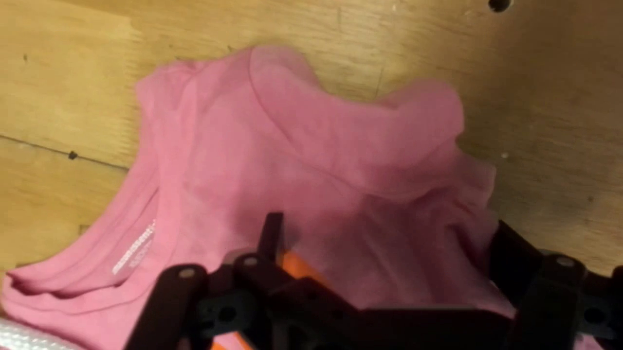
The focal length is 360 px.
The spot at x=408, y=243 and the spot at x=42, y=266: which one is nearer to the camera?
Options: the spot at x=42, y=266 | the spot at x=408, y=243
the spot at x=408, y=243
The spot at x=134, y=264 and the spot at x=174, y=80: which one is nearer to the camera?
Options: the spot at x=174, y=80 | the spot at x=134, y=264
the spot at x=174, y=80
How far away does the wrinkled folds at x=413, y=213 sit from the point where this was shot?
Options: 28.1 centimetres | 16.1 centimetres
16.1 centimetres
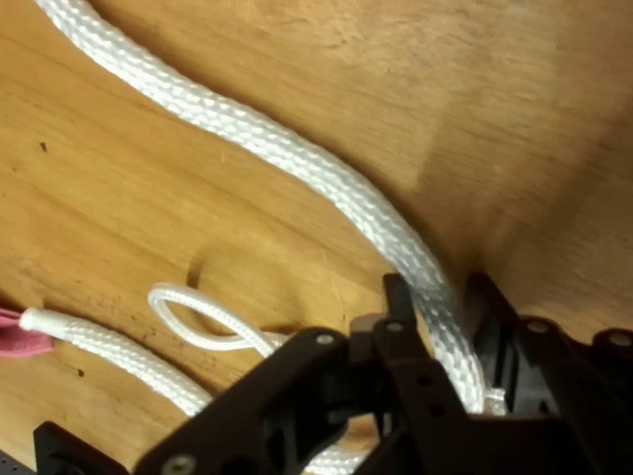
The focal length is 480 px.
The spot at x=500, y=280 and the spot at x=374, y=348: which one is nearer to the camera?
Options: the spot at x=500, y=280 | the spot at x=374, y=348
the spot at x=374, y=348
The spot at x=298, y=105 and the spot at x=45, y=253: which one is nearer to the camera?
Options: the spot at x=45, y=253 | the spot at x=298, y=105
the spot at x=298, y=105
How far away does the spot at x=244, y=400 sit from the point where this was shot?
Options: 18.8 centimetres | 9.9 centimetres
9.9 centimetres
